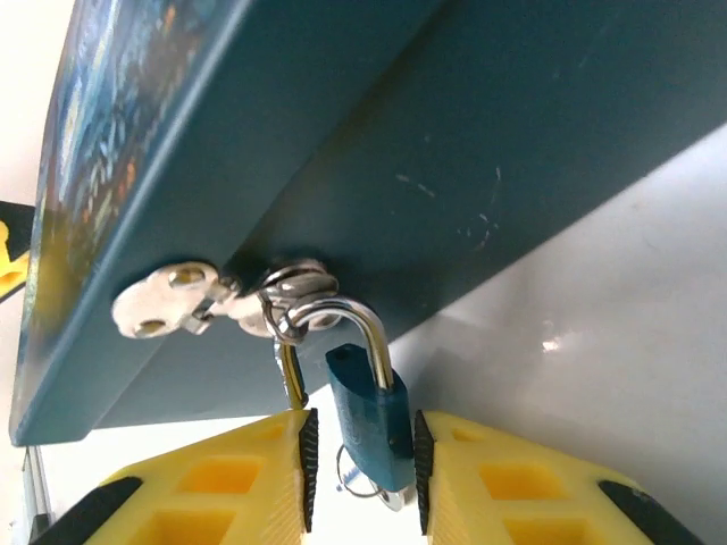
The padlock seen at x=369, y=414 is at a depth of 88 mm.
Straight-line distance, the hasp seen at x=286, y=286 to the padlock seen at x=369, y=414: 34 mm.
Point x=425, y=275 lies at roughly 89 mm from the camera.
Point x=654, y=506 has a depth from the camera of 57 mm.
